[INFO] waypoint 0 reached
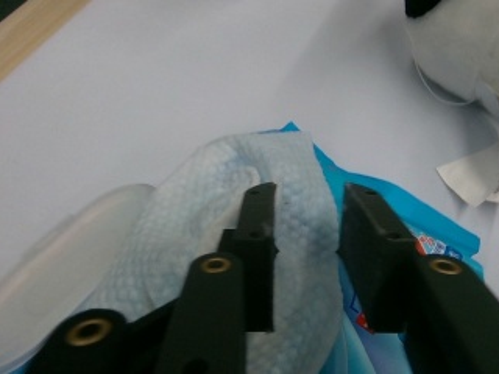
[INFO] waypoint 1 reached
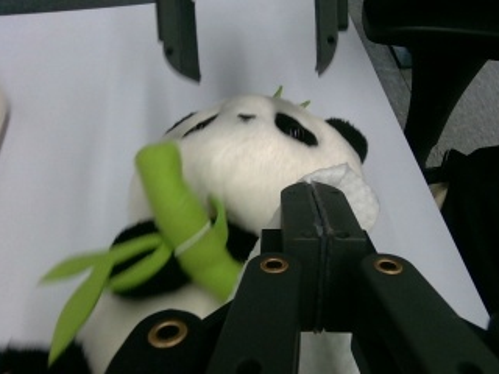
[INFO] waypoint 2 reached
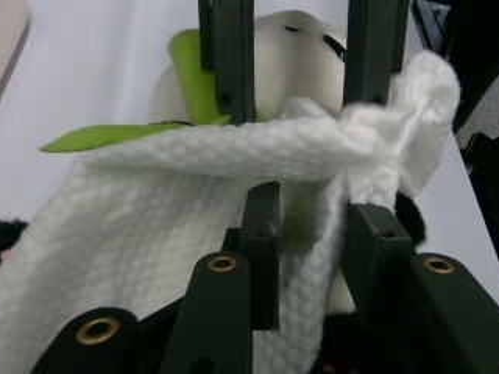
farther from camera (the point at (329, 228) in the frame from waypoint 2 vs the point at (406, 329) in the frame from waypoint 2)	point at (329, 228) in the frame from waypoint 2
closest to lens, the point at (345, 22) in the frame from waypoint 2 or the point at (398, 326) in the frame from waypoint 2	point at (398, 326) in the frame from waypoint 2
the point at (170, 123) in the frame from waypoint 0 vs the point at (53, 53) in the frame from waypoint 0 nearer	point at (170, 123) in the frame from waypoint 0
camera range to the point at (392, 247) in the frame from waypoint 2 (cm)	7.2
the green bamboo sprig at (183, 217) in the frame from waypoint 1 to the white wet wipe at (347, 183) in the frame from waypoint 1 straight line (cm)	6.4
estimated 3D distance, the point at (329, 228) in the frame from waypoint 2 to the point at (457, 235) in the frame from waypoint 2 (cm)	18.5
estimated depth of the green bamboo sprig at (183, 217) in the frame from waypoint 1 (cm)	12.6
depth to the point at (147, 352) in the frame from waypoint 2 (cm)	6.5
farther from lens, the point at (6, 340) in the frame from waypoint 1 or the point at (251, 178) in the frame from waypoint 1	point at (6, 340) in the frame from waypoint 1
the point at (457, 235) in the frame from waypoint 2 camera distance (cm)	22.5
